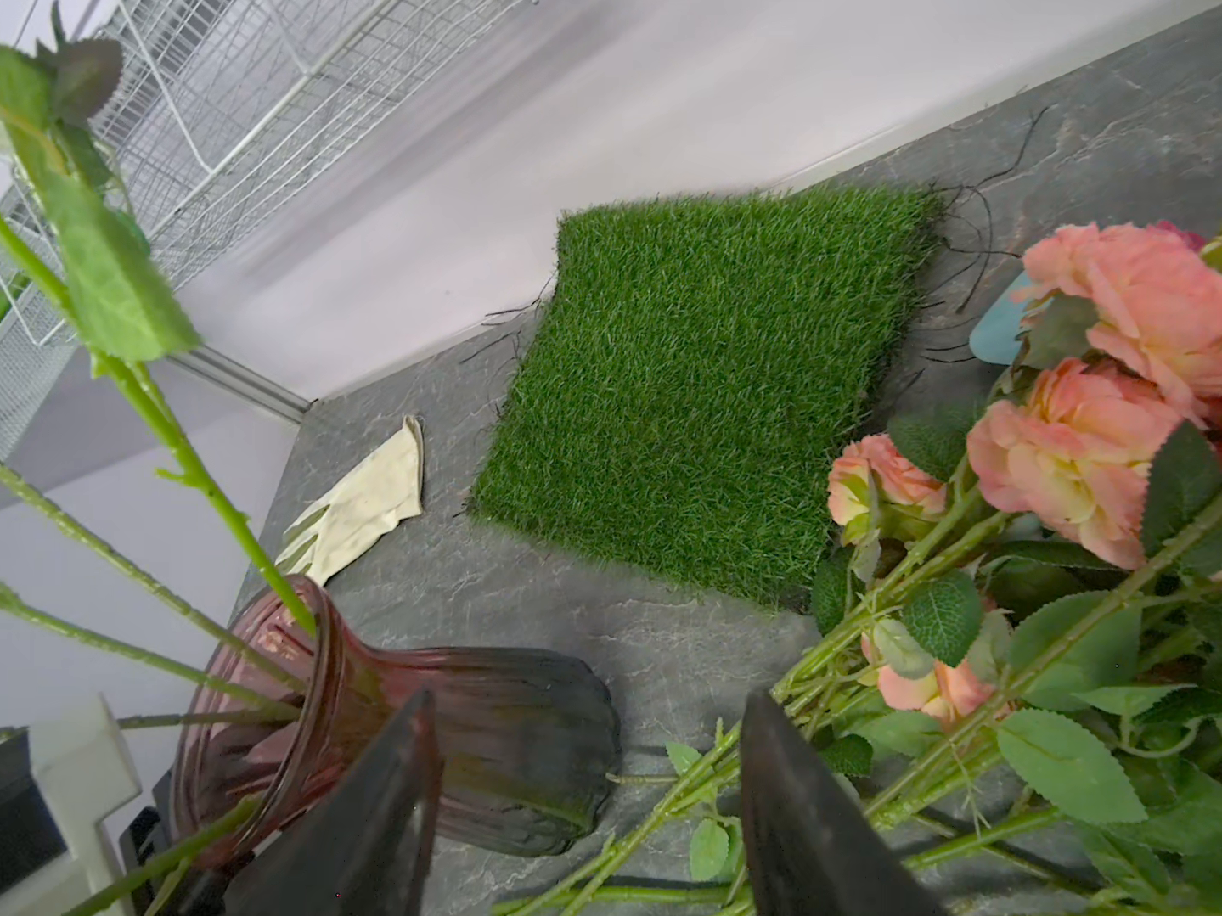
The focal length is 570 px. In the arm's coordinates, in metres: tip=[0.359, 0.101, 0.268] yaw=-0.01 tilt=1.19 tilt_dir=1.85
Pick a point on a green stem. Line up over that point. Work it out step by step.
Green stem: pixel (1203, 524)
Spot straight below the gripper: (902, 812)
Offset right in the picture: about 0.128 m
Offset up in the picture: about 0.069 m
Picture right, in the arm's axes = (cos(yaw), sin(yaw)) = (cos(-0.01), sin(-0.01)) = (1.000, -0.010)
Picture up, in the arm's axes = (-sin(yaw), cos(yaw)) = (0.010, 1.000)
Move = offset right * picture right + offset up * picture up = 0.128 * (1.000, -0.010) + 0.069 * (0.010, 1.000) = (0.129, 0.068) m
New position = tip + move = (0.359, 0.101) + (0.129, 0.068) = (0.488, 0.169) m
Length of the move = sqrt(0.129^2 + 0.068^2) = 0.146 m
Lined up before the move (within 0.02 m)? 0.146 >= 0.02, so no
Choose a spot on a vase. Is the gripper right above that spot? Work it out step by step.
Vase: pixel (530, 750)
Spot straight below the gripper: (902, 812)
Offset right in the picture: about -0.162 m
Offset up in the picture: about 0.027 m
Picture right, in the arm's axes = (cos(yaw), sin(yaw)) = (cos(-0.01), sin(-0.01)) = (1.000, -0.010)
Picture up, in the arm's axes = (-sin(yaw), cos(yaw)) = (0.010, 1.000)
Move = offset right * picture right + offset up * picture up = -0.162 * (1.000, -0.010) + 0.027 * (0.010, 1.000) = (-0.162, 0.029) m
New position = tip + move = (0.359, 0.101) + (-0.162, 0.029) = (0.197, 0.130) m
Length of the move = sqrt((-0.162)^2 + 0.029^2) = 0.165 m
Lined up (within 0.02 m)? 0.165 >= 0.02, so no
